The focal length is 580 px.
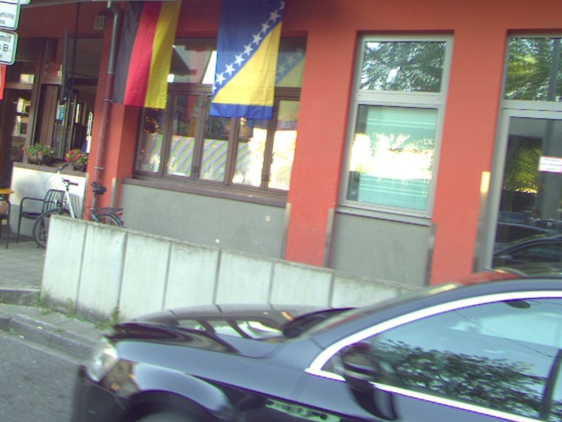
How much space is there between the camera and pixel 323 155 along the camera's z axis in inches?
275

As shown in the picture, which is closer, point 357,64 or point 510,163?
point 510,163

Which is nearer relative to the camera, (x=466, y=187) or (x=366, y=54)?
(x=466, y=187)

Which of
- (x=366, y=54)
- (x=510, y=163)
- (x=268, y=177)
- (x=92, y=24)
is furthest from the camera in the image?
(x=92, y=24)

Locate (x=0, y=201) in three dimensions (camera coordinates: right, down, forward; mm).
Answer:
(-4290, -132, 8500)

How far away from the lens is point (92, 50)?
12.7 m

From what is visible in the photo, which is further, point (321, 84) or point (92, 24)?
point (92, 24)

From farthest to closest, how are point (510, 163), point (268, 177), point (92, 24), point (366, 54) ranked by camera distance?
1. point (92, 24)
2. point (268, 177)
3. point (366, 54)
4. point (510, 163)

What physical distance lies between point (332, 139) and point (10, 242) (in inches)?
198

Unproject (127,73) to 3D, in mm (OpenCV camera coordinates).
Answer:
(-2099, -1809, 7679)

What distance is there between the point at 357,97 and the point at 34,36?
18.9 feet

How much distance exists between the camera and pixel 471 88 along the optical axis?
632 centimetres

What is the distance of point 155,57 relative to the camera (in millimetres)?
7620

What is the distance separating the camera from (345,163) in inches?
276

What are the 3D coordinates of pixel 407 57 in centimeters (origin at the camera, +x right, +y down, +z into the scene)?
(145, -171, 673)

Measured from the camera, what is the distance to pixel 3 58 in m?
5.56

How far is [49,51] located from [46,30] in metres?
0.57

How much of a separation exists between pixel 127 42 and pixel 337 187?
11.5ft

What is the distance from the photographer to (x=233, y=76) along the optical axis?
729cm

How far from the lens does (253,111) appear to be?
7.16 m

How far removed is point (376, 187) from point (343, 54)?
1.57m

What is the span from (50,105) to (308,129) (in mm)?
4865

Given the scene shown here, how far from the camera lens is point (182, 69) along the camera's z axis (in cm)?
1380
